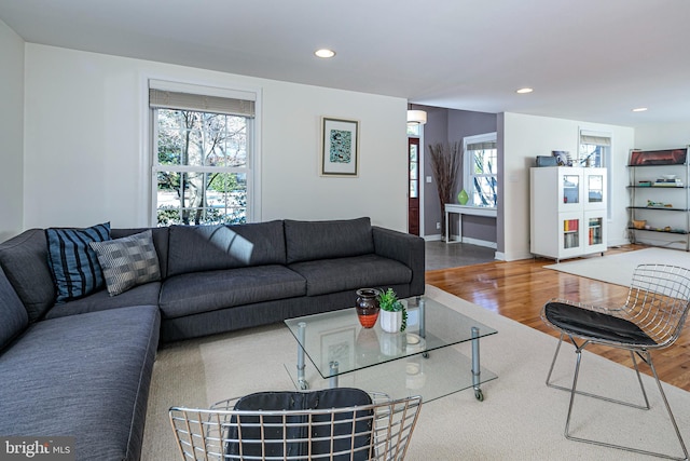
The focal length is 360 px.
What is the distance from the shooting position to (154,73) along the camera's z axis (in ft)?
10.3

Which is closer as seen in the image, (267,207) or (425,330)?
(425,330)

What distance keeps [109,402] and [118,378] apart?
159 millimetres

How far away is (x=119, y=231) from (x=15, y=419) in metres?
1.97

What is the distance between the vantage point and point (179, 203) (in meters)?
3.41

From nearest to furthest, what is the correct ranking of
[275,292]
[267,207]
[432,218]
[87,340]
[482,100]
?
[87,340] < [275,292] < [267,207] < [482,100] < [432,218]

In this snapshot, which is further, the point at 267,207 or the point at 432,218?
the point at 432,218

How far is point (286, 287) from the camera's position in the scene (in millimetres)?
2682

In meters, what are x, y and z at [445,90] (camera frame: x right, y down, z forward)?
(1.13, -1.57, 4.03)

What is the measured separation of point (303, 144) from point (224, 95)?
88cm

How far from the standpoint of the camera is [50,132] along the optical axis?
2859mm

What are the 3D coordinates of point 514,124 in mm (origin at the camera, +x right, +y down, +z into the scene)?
(2512, -1563, 5312)

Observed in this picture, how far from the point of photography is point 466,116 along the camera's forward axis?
23.0ft

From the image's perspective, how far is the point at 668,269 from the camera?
4.82 metres

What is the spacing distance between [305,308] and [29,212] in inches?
90.7

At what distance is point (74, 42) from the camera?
9.05 ft

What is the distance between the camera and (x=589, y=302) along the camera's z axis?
339cm

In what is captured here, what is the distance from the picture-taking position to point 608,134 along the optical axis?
6.45 metres

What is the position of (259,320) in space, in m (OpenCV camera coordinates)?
(-0.63, 0.66, 2.64)

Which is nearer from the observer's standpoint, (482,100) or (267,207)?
(267,207)

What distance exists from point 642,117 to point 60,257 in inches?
299

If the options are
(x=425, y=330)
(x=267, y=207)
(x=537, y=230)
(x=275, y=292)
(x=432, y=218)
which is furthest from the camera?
(x=432, y=218)

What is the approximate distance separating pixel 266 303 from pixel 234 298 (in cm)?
25
